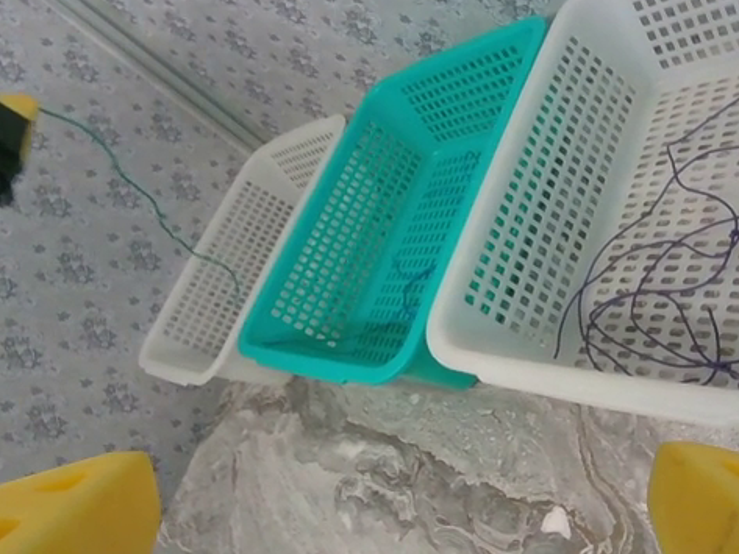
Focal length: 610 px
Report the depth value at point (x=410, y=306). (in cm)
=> 60.7 cm.
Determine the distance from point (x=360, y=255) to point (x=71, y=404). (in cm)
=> 40.3 cm.
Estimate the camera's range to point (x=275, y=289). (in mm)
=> 622 mm.
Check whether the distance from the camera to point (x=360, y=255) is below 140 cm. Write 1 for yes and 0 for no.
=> 1
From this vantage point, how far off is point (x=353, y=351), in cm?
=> 63.4 cm.
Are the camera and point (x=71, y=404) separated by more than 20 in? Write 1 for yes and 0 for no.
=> 1
